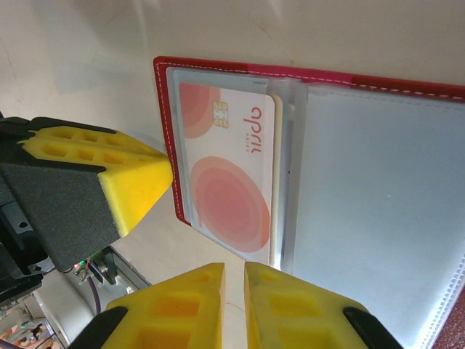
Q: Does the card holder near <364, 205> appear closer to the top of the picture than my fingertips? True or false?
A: True
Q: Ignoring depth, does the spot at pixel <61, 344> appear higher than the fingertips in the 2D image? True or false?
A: False
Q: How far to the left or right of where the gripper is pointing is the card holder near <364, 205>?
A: 0.048 m to the right
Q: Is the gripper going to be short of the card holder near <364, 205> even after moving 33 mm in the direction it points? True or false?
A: False
